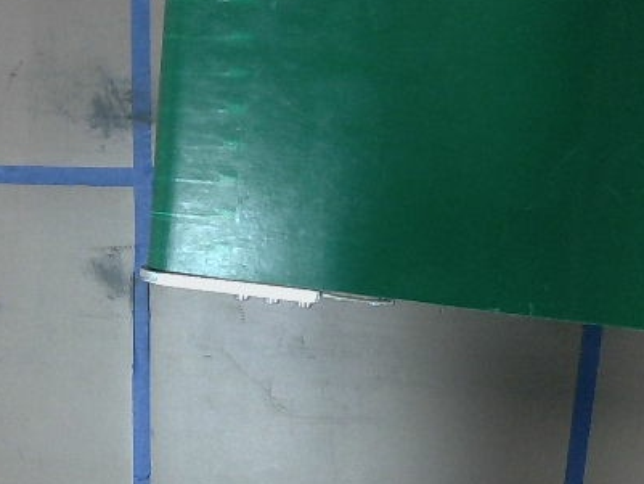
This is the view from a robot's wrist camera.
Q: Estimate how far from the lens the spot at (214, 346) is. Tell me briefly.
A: Depth: 0.406 metres.
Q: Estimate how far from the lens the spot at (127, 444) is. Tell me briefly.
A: Depth: 0.416 metres.
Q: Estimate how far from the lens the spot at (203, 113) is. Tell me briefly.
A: Depth: 0.322 metres.
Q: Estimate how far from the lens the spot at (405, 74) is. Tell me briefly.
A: Depth: 0.317 metres.
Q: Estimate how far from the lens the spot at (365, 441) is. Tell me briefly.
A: Depth: 0.408 metres.
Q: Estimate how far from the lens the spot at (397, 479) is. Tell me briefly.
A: Depth: 0.410 metres.
